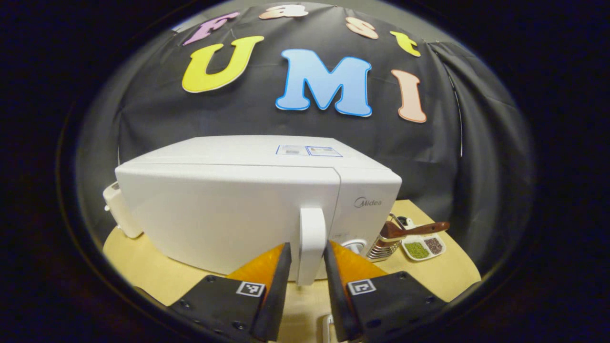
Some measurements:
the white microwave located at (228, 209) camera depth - 13.5 cm
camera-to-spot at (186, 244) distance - 16.0 cm
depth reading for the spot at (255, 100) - 46.1 cm
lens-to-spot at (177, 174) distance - 11.7 cm
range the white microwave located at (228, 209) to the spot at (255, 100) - 48.1 cm
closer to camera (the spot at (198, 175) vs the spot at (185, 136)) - the spot at (198, 175)
